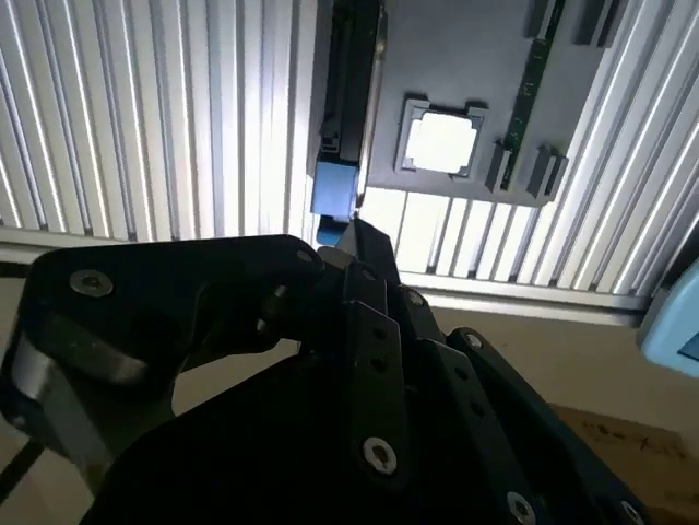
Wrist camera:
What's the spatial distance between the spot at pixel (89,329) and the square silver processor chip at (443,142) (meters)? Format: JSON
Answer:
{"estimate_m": 0.302}
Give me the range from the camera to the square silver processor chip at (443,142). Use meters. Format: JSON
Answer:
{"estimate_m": 0.327}
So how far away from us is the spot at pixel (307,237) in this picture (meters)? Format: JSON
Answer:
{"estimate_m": 0.392}
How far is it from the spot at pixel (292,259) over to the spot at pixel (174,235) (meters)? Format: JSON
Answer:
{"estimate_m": 0.330}
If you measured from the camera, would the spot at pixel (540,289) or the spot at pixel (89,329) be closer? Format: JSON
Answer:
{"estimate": "spot at pixel (89,329)"}
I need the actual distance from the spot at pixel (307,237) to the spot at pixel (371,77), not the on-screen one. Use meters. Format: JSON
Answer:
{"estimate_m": 0.221}
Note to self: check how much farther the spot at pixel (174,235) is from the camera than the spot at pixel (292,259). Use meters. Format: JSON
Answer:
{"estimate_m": 0.294}
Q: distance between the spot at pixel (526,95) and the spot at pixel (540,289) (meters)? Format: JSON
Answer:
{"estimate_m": 0.188}
